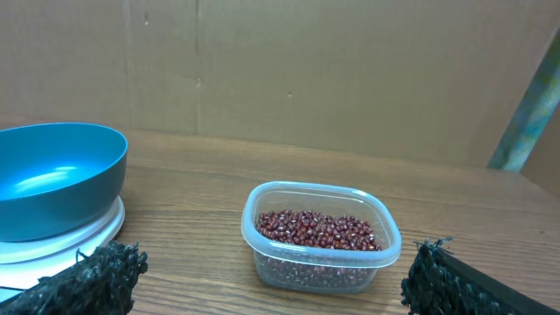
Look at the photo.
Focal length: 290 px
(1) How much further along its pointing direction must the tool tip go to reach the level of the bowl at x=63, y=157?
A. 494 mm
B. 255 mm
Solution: B.
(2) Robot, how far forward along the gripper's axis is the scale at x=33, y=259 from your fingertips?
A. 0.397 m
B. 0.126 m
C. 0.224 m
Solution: B.
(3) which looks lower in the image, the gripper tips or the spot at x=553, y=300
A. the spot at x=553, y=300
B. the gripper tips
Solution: A.
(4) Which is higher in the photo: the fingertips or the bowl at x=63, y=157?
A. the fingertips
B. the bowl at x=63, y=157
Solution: B.
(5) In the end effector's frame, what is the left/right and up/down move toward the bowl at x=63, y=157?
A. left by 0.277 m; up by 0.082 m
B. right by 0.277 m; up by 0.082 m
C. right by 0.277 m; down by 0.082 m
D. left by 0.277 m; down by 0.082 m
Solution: D.
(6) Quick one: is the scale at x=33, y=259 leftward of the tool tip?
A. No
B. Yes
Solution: B.
